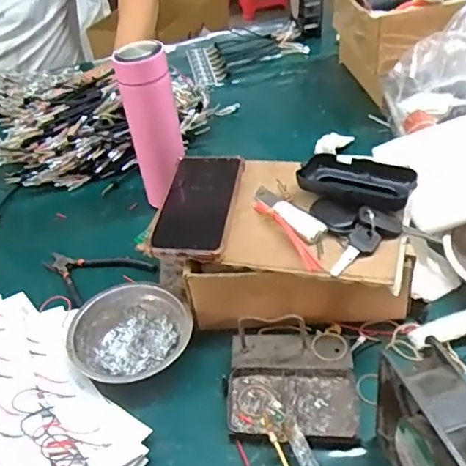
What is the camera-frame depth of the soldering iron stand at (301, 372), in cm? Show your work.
Edge pixels: (226, 384), (355, 384)
True size across the view ≈ 11.7 cm
Size in pixels = 355 − 226 = 129 px
Focal length ≈ 530 px
Distance from the camera = focal length × true size ÷ size in pixels = 530 × 11.7 ÷ 129 = 48.1 cm
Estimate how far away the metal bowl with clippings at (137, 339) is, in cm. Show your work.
Edge pixels: (67, 333), (192, 333)
True size across the view ≈ 13.2 cm
Size in pixels = 192 − 67 = 125 px
Distance from the camera = focal length × true size ÷ size in pixels = 530 × 13.2 ÷ 125 = 56.0 cm
